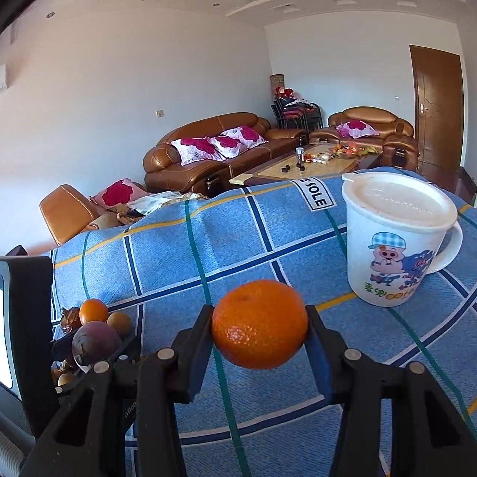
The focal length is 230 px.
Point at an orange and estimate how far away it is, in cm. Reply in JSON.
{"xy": [259, 325], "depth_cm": 8.9}
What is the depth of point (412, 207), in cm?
14.0
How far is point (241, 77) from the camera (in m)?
2.883
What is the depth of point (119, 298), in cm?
22.8
